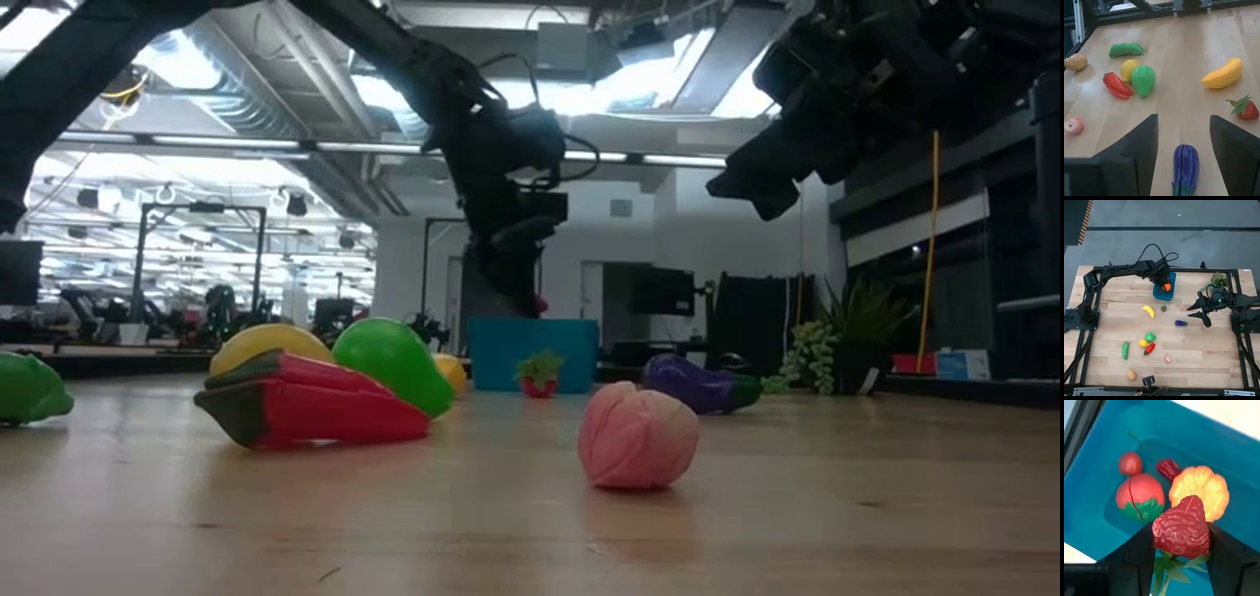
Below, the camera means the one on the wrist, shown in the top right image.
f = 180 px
> To get the purple eggplant at (1185, 163) straight ahead of the gripper, up or down in its camera view? Reply in plain English.
To point straight at the purple eggplant at (1185, 163), the robot's hand shifts in its camera picture down.
> how far do I still have to push forward to be even with the lemon at (1128, 69)
Measure in cm. Reply in plain English.
Projected onto the approach axis, the distance from the fingertips to the lemon at (1128, 69) comes to 27.6cm.
> Looking at this frame, should the TCP go left to align with the lemon at (1128, 69)?
yes
> how far from the red pepper at (1117, 85) are the gripper tips right now
Measure in cm. Reply in plain English.
The separation between the fingertips and the red pepper at (1117, 85) measures 28.8cm.
> Determine the left-right offset of the purple eggplant at (1185, 163) from the fingertips. Measure in cm. Reply in plain English.
Relative to the jaws, the side-to-side position of the purple eggplant at (1185, 163) is 1.1cm to the right.
